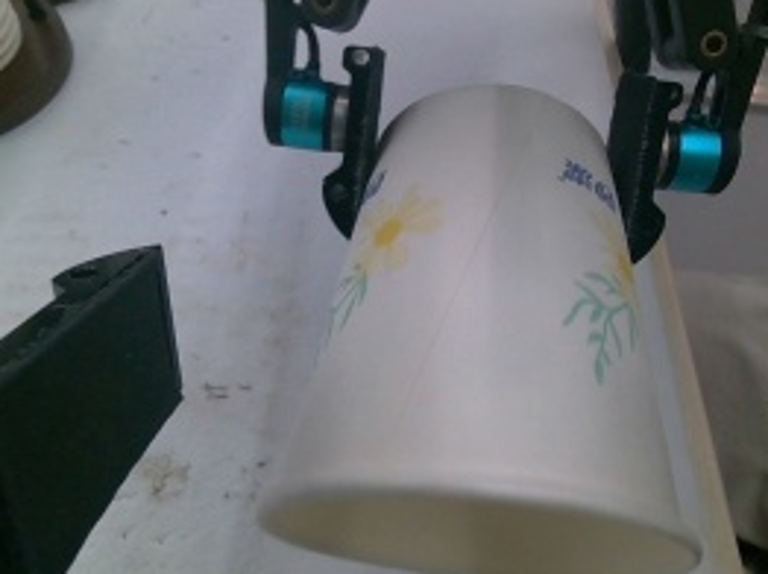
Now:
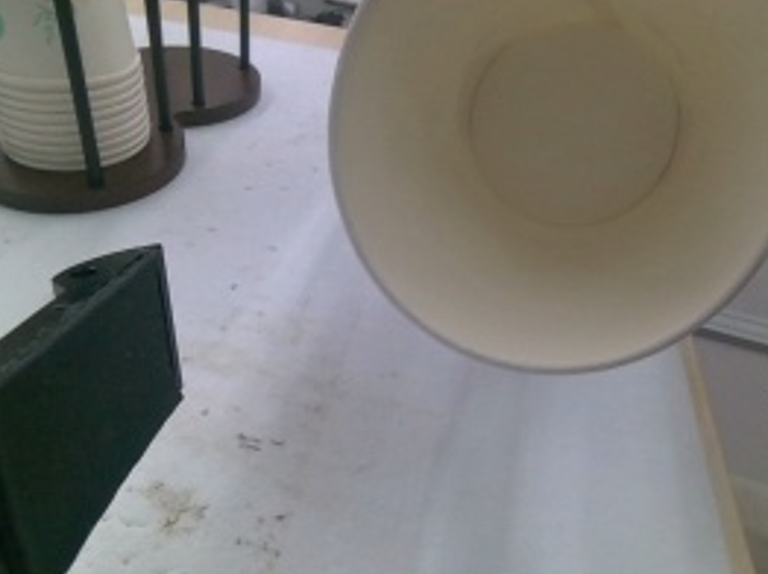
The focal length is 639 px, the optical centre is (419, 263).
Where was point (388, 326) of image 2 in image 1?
[335, 231]
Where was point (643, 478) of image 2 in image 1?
hidden
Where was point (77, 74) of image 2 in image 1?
out of view
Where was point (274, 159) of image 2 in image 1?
[175, 32]
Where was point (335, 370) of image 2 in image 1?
[288, 294]
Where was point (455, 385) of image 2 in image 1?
hidden
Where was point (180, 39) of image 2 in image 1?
out of view
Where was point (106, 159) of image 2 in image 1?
out of view
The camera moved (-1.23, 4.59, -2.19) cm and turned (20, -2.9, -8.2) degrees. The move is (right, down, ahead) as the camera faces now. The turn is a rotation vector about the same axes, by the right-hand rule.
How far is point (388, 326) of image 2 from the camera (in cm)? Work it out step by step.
Same point in image 1: (335, 231)
Lens distortion: small
Without the rotation = (335, 231) rotated by (-20, 2.9, 8.2) degrees = (354, 449)
Shift in y = 449 - 326 = 123 px
Pixels from centre = 449 - 263 = 186 px
Depth = (focal length · move down - pixels from centre · move ahead) / shift = (639 · 4.59 - 186 · (-2.19)) / 123 = (2933.01 - (-407.34)) / 123 = 3340.35 / 123 = 27.2 cm
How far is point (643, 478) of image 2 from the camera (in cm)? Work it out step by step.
Same point in image 1: hidden, so can't triangulate
Depth ≈ 22.8 cm
